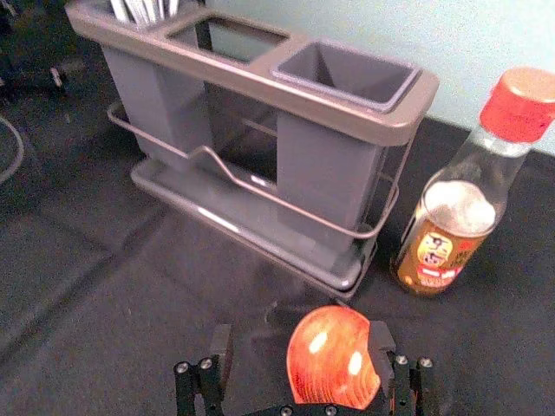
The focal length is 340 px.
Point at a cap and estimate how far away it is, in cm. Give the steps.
Position in the image: (519, 110)
Edge pixels: (505, 138), (541, 70)
Apparent size = √((541 − 505)² + (138 − 70)²) = 77 px
True size ≈ 3.4 cm
Distance from the camera = focal length × true size / apparent size = 340 × 3.4 / 77 = 15.0 cm
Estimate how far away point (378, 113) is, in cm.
15.1
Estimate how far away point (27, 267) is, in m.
0.29
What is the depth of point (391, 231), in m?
0.31
